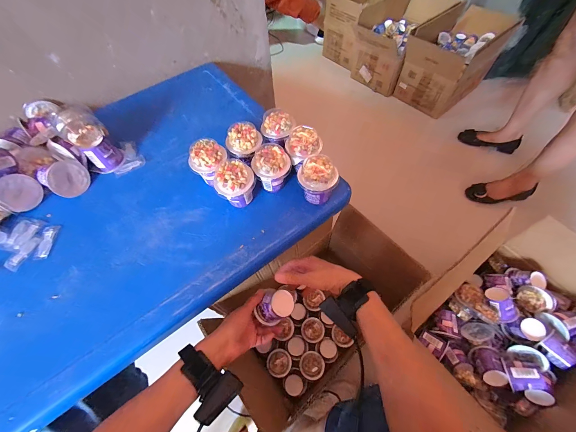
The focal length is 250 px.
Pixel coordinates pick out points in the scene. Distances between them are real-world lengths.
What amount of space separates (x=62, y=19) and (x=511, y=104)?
4.950 feet

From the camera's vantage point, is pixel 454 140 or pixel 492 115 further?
pixel 454 140

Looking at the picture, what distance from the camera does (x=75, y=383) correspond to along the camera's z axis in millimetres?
358

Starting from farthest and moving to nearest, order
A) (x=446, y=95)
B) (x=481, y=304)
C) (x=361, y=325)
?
(x=446, y=95) > (x=481, y=304) > (x=361, y=325)

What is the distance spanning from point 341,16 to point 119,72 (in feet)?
4.023

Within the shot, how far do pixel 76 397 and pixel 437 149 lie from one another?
1617mm

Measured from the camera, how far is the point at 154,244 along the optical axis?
0.462 meters

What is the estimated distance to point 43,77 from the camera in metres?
0.569

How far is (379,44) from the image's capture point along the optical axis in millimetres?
1221

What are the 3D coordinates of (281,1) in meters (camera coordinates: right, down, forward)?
(-0.037, -1.252, 1.443)

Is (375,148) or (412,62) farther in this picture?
(375,148)

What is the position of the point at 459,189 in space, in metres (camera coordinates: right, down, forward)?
(0.873, -0.136, 1.256)

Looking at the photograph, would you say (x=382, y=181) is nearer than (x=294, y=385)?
No

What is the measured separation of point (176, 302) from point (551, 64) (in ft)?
4.280

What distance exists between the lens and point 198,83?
66.7cm

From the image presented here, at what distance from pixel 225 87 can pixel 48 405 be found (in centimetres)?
69.1

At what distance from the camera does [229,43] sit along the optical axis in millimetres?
729

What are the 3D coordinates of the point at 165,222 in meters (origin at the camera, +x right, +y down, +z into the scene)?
(-0.239, 0.012, 0.481)

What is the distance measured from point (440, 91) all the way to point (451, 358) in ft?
3.580

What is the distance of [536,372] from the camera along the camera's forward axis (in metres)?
0.520

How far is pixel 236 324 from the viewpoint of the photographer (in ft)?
1.407

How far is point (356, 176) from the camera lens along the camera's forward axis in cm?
172.2

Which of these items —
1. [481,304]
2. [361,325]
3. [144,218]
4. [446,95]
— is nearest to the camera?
[361,325]
